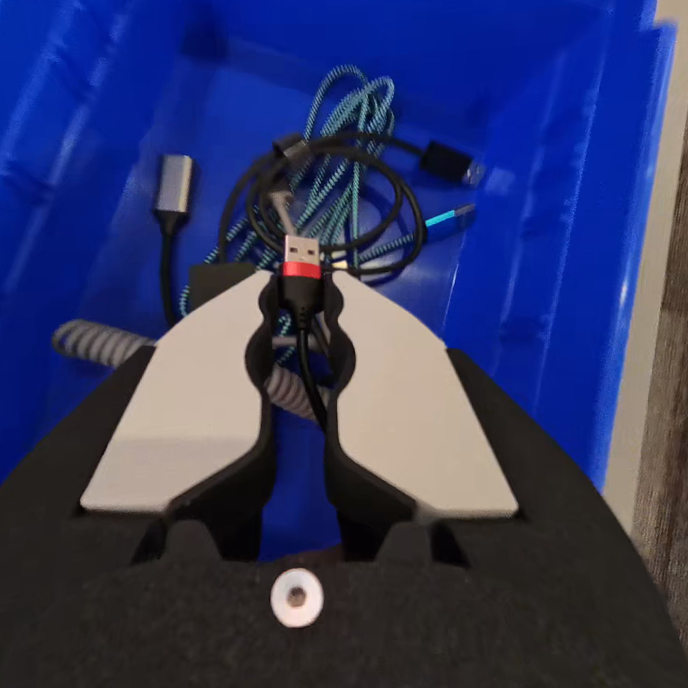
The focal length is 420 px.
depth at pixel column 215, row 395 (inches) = 3
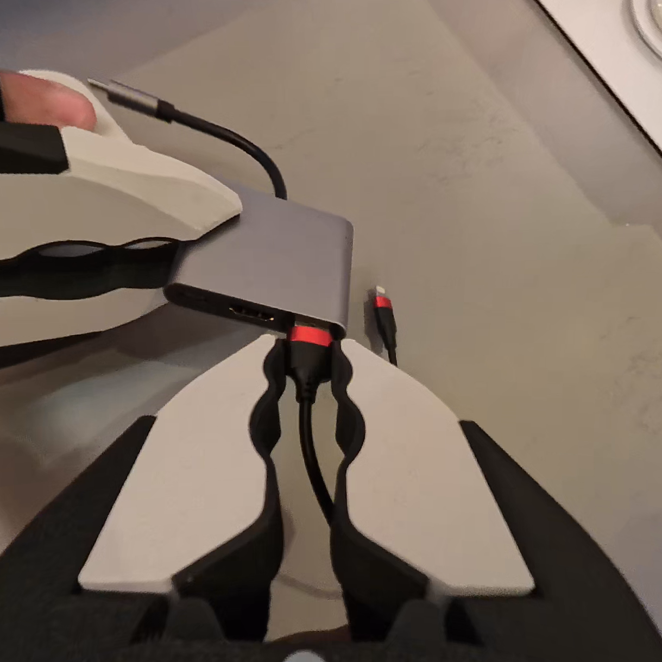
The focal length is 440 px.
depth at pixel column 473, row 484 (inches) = 3
